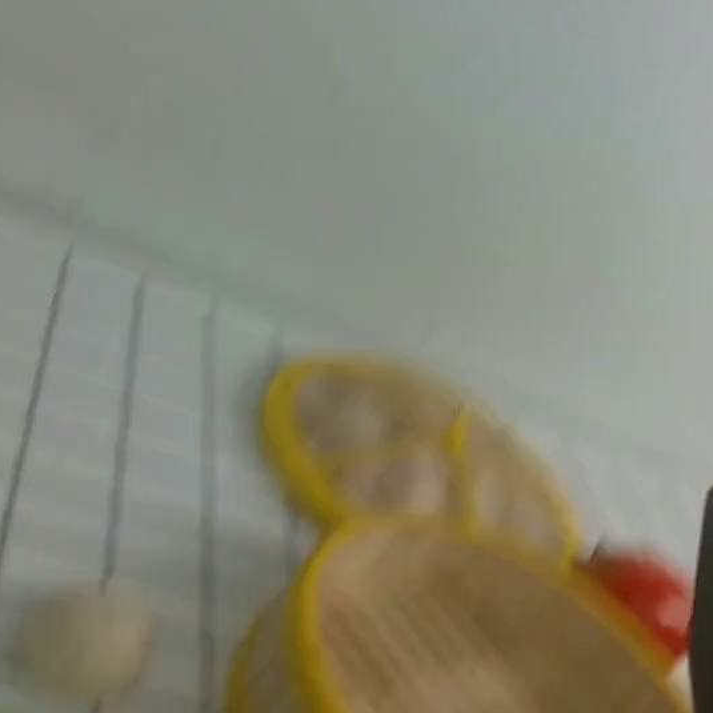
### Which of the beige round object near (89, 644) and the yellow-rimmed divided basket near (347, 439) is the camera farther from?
The yellow-rimmed divided basket

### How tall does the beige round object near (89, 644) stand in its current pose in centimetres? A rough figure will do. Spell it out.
Two centimetres

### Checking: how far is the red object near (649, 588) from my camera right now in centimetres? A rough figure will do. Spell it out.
Sixty-seven centimetres

